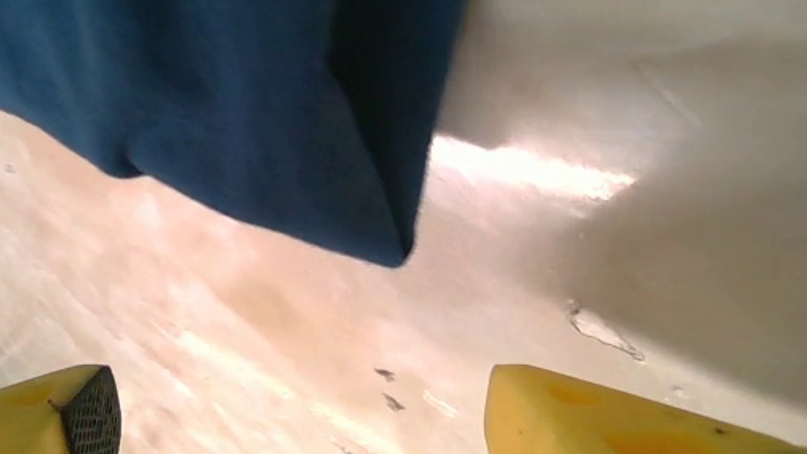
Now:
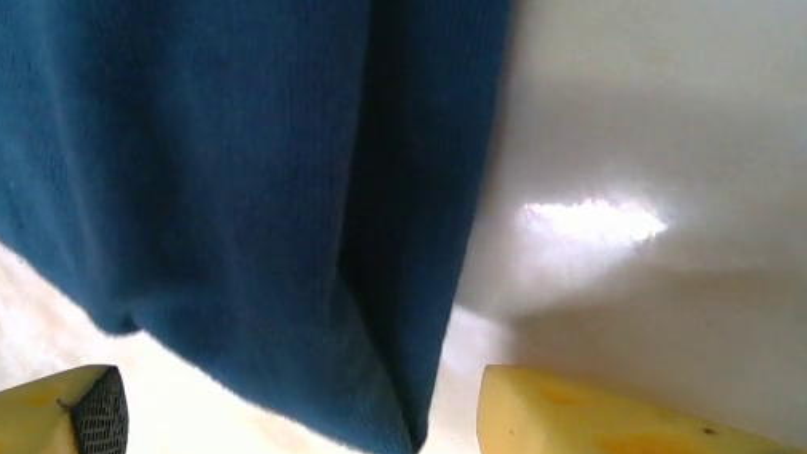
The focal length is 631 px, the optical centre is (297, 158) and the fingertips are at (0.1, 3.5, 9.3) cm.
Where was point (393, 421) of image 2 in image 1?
[384, 219]
